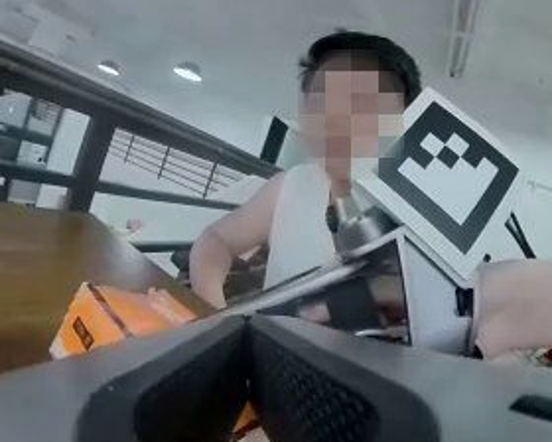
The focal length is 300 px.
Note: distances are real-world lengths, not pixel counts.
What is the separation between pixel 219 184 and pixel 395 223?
5.690m

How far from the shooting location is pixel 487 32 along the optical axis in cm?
267.4

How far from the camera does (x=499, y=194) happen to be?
0.114 metres

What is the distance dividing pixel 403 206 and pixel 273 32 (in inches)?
181.09

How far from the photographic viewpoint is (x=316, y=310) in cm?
13.5

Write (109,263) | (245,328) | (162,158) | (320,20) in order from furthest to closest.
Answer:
(162,158) → (320,20) → (109,263) → (245,328)

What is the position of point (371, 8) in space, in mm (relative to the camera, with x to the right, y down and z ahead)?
(1210, -2488, 2960)

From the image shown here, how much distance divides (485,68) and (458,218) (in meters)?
4.723

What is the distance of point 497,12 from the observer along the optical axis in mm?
2329

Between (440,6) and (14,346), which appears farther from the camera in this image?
(440,6)

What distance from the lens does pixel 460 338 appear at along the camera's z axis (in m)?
0.109

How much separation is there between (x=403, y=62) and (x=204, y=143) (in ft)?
2.136

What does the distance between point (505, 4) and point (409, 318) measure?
3810mm

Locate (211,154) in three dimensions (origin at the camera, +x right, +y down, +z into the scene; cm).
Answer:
(-22.3, -22.8, 100.1)

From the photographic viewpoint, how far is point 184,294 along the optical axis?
41.9cm

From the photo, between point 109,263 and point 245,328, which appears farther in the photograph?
point 109,263

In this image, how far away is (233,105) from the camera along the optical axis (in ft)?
19.290

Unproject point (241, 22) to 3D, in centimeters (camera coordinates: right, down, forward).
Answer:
(-46.3, -286.0, 369.7)

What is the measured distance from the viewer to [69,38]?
4.243m

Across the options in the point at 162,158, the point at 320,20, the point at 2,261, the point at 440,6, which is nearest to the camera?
the point at 2,261

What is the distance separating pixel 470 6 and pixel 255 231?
346.9cm

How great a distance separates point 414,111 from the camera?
12.6cm
